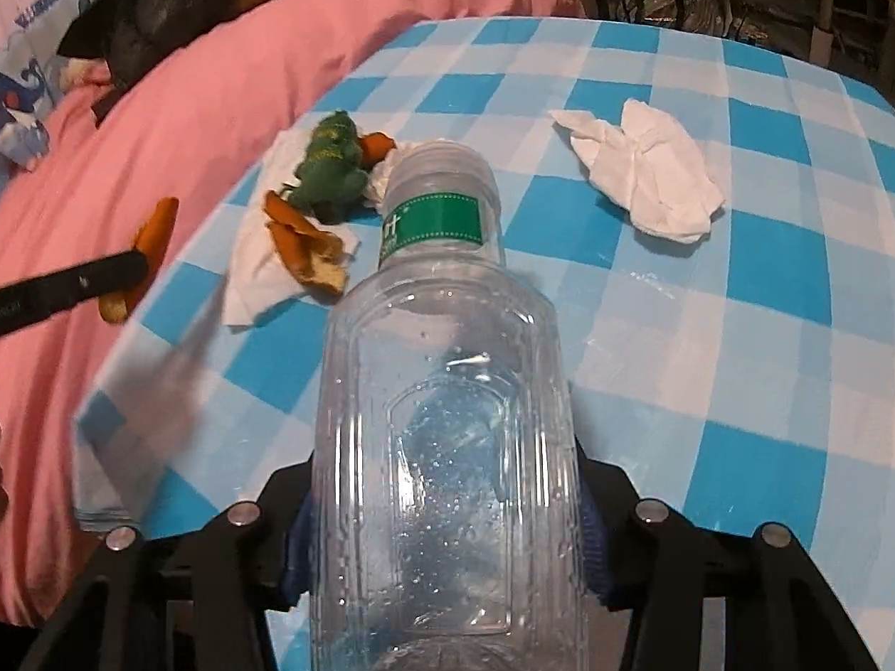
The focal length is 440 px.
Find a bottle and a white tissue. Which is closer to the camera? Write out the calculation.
Bottle: pixel (449, 596), depth ≈ 7.0 cm
White tissue: pixel (647, 166), depth ≈ 20.1 cm
Depths: 7.0 < 20.1
Answer: bottle
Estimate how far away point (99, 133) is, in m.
0.491
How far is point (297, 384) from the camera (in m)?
0.197
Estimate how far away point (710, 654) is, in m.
0.094
